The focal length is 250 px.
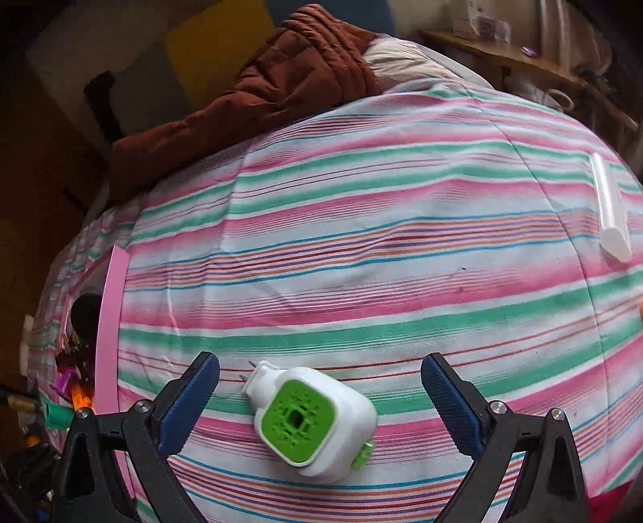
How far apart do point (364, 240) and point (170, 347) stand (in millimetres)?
180

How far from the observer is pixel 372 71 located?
0.896ft

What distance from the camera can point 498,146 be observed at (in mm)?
184

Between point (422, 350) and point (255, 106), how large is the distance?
33.6 cm

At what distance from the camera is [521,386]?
10.2 cm

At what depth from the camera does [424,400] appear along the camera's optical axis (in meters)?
0.12

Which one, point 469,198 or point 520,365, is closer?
point 520,365

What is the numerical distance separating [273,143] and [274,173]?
0.173 ft

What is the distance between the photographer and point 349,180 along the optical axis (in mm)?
209

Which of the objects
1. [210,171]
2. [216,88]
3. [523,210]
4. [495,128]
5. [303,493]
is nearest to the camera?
[303,493]

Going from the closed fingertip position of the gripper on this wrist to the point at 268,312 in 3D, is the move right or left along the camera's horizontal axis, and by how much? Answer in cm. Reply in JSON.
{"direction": "left", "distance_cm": 3.7}

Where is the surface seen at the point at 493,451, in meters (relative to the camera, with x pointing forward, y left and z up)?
(0.043, -0.048, -0.047)

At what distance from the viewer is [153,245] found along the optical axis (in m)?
0.25

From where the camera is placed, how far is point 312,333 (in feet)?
0.52

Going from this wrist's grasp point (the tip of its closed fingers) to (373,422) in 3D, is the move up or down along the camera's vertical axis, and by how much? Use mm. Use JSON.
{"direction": "down", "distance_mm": 24}

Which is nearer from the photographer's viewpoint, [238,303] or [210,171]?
[238,303]

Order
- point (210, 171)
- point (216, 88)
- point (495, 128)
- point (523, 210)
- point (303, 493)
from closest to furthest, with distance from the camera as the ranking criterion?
point (303, 493), point (523, 210), point (495, 128), point (210, 171), point (216, 88)

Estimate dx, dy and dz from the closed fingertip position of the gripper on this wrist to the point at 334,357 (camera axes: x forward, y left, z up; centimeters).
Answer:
(1.6, -0.8, -0.9)

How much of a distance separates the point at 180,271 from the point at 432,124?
1.031 feet

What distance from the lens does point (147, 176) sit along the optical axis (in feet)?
0.99

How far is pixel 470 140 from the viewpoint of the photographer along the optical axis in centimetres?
19.6

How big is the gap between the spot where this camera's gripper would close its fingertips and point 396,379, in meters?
0.05

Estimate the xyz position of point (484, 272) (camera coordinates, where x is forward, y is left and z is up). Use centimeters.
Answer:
(14.2, -11.2, 0.7)

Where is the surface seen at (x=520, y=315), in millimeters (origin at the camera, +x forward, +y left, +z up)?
(122, -131, -22)

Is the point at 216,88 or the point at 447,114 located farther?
the point at 216,88

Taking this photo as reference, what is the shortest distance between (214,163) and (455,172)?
0.29 metres

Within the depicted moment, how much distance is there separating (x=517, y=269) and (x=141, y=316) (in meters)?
0.33
